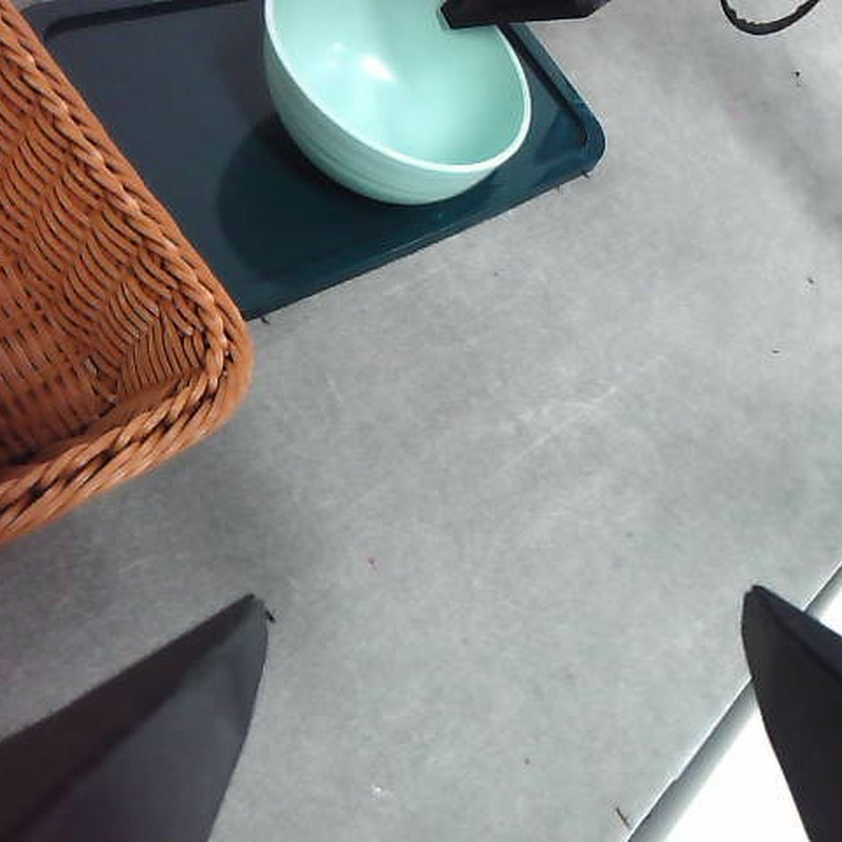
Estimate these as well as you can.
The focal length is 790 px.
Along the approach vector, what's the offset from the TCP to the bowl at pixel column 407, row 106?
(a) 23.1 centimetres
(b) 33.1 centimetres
(b)
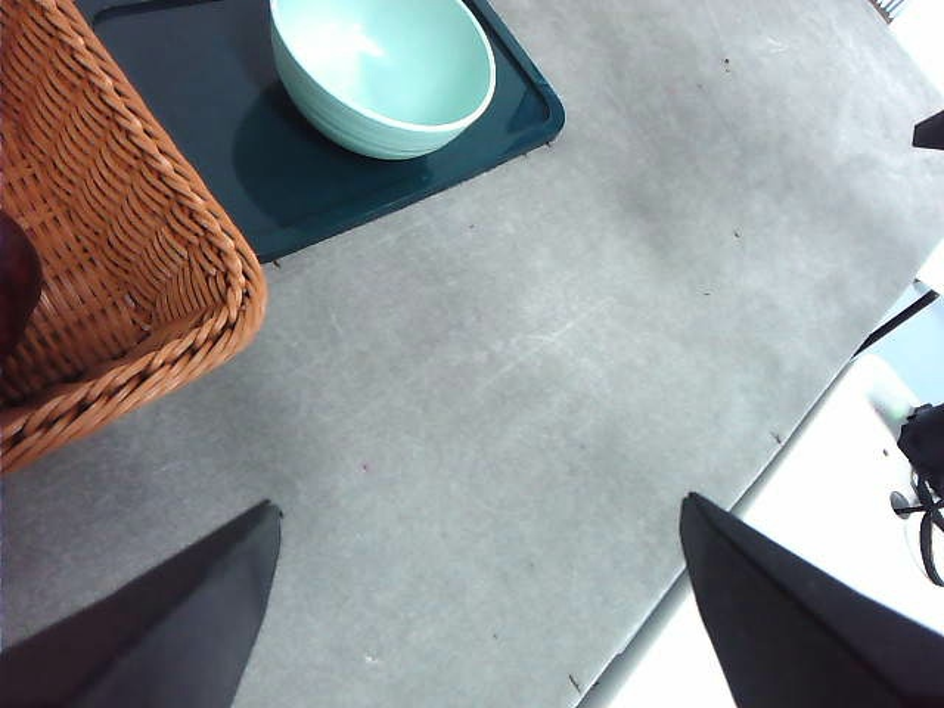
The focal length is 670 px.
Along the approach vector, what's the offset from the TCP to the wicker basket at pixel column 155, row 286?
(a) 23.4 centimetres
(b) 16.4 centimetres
(b)
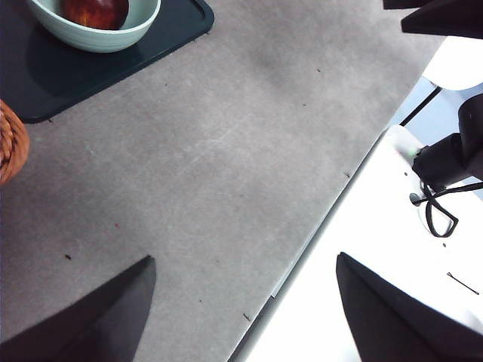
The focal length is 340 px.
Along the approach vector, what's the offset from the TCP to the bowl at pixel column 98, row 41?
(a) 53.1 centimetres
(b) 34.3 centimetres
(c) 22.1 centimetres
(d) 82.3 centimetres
(c)
